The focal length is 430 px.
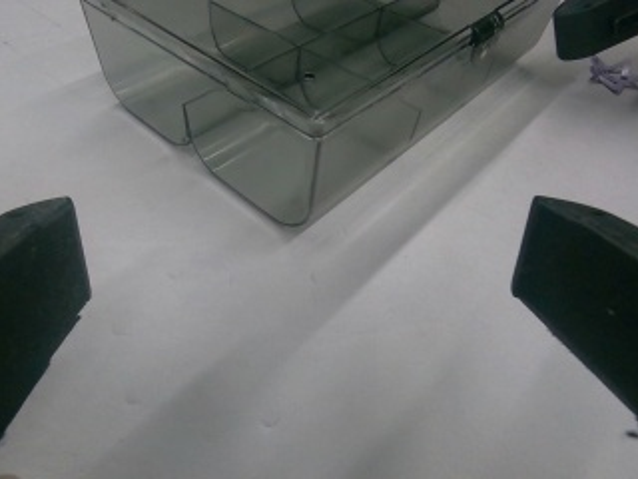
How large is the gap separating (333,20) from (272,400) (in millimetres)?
227

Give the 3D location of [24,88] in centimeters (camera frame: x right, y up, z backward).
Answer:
(-13.9, 7.2, -19.2)

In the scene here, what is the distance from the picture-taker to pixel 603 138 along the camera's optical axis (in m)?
0.214

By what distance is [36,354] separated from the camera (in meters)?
0.060

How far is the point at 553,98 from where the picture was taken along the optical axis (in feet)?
0.763

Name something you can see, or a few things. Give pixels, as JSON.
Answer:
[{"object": "clear box", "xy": [306, 90]}]

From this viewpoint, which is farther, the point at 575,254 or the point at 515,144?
the point at 515,144

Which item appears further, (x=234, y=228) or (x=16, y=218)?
(x=234, y=228)

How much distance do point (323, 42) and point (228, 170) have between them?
114 millimetres

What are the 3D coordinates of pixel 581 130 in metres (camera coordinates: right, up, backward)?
(0.124, 0.052, -0.217)

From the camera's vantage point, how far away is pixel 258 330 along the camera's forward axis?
0.425 feet

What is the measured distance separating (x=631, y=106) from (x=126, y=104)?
0.249 meters

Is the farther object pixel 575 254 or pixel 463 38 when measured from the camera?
pixel 463 38

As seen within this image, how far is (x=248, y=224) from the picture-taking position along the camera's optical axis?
15.6 cm

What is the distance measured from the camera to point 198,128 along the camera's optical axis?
157mm

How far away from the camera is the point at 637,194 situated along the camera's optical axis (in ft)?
0.625

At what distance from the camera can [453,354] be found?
0.437 feet

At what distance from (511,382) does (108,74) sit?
19.1cm
